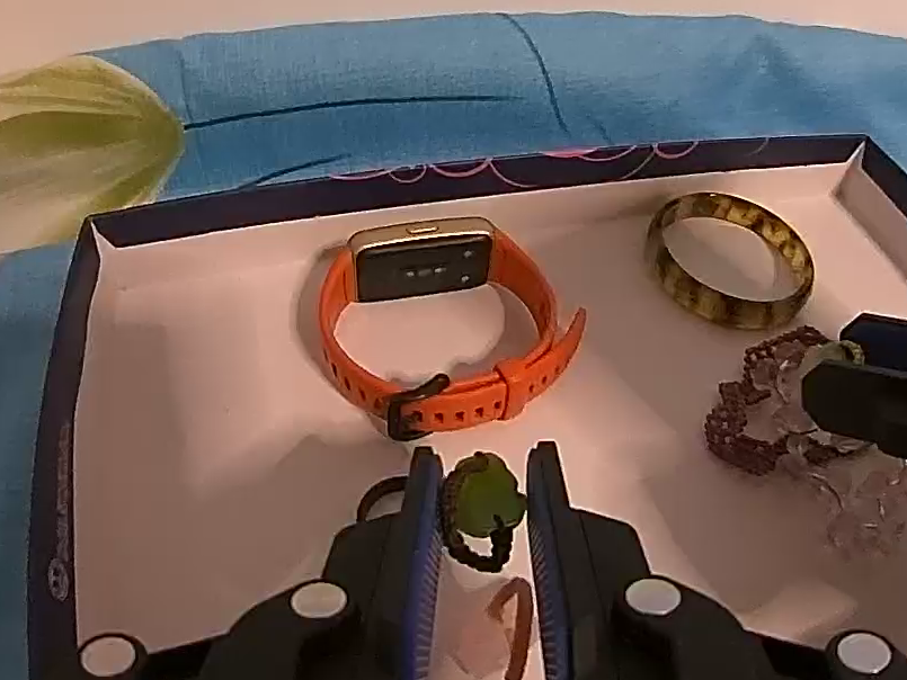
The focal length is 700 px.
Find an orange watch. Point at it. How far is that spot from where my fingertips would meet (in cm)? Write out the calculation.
Where the fingertips would meet: pixel (477, 470), depth ≈ 13.1 cm
Orange watch: pixel (426, 258), depth ≈ 20.1 cm
Forward = object depth - fingertip depth = 20.1 - 13.1 = 7.0 cm
Right of the fingertips ≈ -1.5 cm
Down from the fingertips ≈ -4.4 cm
Straight-line distance = √(forward² + right² + down²) = √(7.0² + (-1.5)² + (-4.4)²) = 8.4 cm
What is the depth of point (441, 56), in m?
0.263
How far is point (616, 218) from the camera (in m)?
0.240
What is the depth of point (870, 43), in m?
0.315
